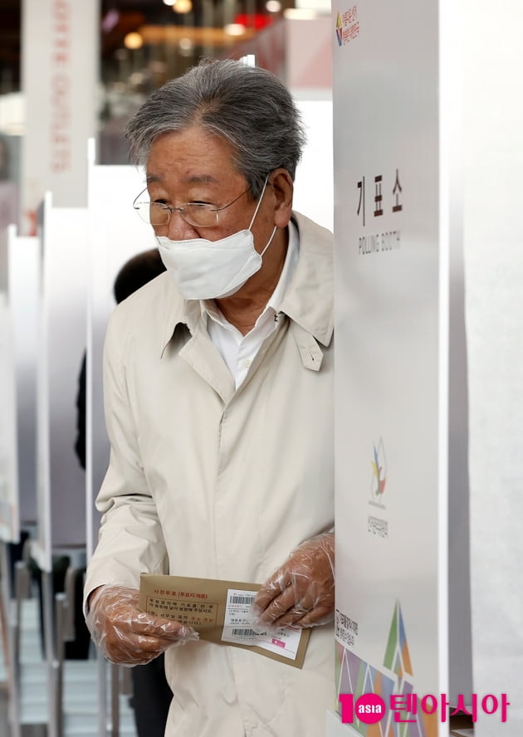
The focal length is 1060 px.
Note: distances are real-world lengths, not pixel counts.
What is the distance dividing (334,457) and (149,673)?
1.30 metres

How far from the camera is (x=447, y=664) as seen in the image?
113cm

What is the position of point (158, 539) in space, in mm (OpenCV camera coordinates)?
(-187, 312, 1936)

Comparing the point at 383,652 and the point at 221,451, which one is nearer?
the point at 383,652

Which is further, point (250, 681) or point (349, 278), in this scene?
point (250, 681)

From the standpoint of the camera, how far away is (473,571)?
120 centimetres

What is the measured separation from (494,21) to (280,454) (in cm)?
81

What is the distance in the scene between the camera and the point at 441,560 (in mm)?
1114

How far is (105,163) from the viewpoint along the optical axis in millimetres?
8906

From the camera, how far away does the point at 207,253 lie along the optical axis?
1.76 m

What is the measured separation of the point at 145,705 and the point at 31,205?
19.9 ft

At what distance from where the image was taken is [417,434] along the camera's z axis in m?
1.17

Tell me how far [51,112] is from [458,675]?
7391mm

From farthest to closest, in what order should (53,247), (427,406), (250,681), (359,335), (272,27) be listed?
(272,27)
(53,247)
(250,681)
(359,335)
(427,406)

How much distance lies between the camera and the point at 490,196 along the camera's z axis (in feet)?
3.91

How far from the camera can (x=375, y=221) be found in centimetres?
134

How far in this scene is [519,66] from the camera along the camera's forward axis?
1.19 meters

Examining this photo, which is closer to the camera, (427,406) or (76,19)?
(427,406)

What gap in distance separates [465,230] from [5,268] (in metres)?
8.60

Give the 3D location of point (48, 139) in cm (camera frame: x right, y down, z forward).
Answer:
(-162, -174, 807)

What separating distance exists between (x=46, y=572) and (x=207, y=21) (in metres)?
7.11

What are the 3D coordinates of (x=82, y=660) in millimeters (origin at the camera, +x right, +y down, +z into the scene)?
(-671, 1095, 3984)

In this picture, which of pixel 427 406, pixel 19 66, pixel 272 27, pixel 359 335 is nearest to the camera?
pixel 427 406
